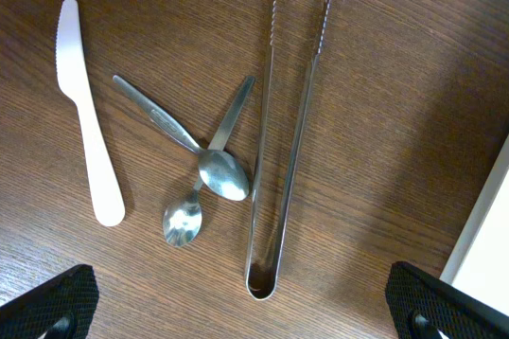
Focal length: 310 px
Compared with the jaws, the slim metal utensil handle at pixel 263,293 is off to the right.
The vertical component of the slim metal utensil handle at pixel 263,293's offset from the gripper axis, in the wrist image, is 11.1 centimeters down.
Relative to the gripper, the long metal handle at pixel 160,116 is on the left.
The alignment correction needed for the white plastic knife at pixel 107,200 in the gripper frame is 9.9 centimeters to the left and 4.5 centimeters down.
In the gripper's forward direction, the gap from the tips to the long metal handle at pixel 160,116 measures 15.3 centimeters.
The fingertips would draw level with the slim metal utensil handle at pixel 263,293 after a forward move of 9.6 centimeters.
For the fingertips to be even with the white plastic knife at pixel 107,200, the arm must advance 12.1 centimeters.
